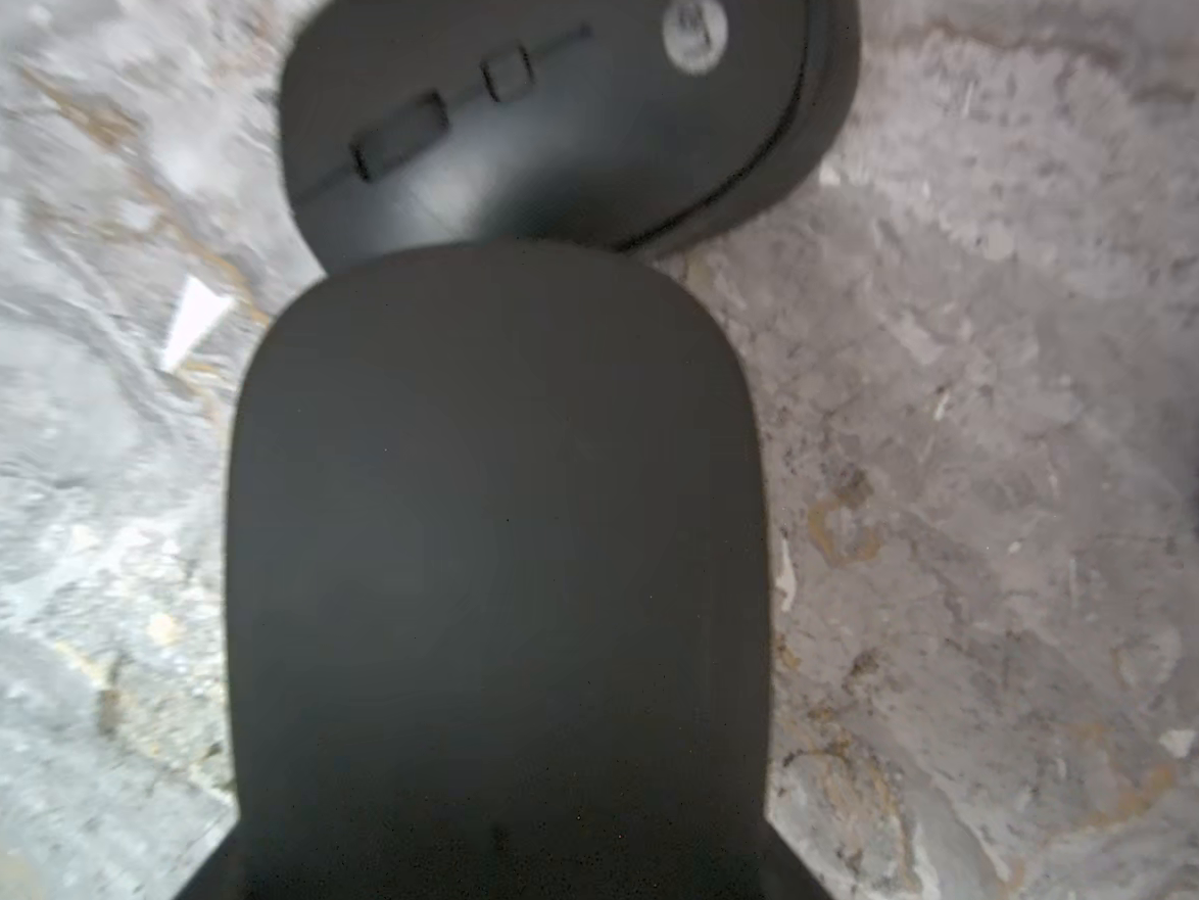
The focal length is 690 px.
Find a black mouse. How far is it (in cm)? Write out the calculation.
Location: (562, 52)
Edges: (285, 65), (857, 33)
Apparent size = sqrt((857 - 285)**2 + (65 - 33)**2) = 573 px
Physical size ~ 9.1 cm
Distance = focal length * physical size / apparent size = 690 * 9.1 / 573 = 11.0 cm
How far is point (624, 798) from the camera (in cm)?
7.0
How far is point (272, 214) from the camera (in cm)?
13.3
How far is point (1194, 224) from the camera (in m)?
0.125
